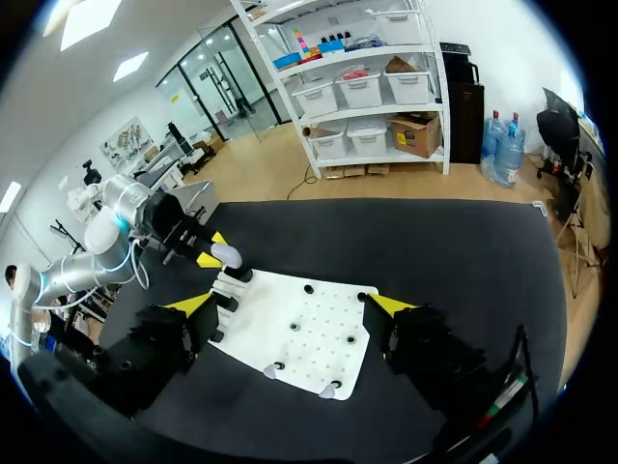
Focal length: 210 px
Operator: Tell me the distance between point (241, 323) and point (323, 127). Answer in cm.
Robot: Best guess: 165.6 cm.
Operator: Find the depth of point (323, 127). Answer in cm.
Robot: Around 158.4 cm.
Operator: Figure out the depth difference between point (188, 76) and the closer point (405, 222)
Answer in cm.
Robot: Around 262.5 cm, I think.
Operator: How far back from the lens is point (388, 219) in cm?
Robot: Somewhere near 33.3 cm.
